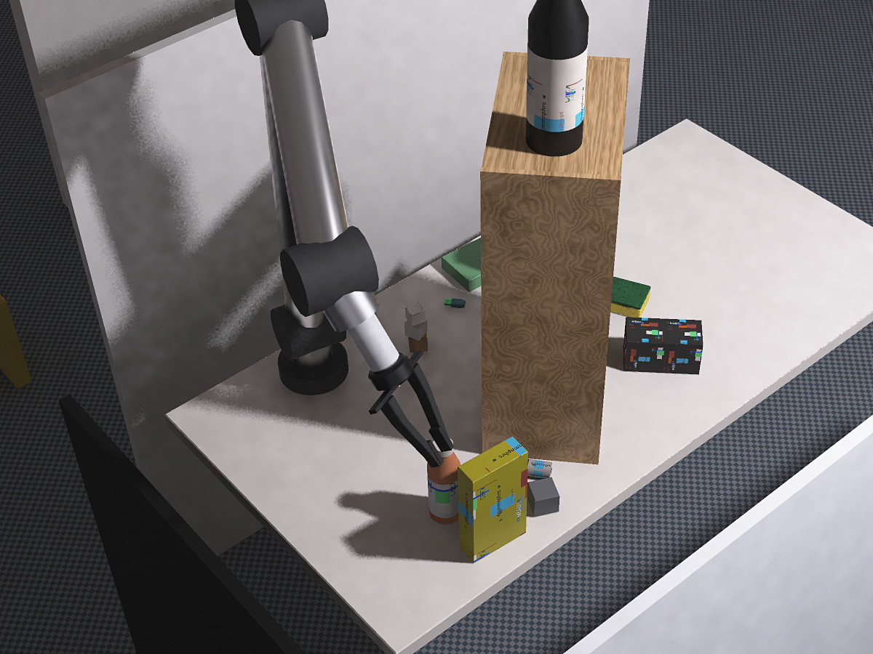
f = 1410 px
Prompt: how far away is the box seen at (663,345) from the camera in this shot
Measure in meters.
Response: It's roughly 2.31 m from the lens.

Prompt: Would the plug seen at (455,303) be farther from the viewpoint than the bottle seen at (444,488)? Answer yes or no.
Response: Yes

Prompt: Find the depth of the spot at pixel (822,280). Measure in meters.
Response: The depth is 2.51 m.

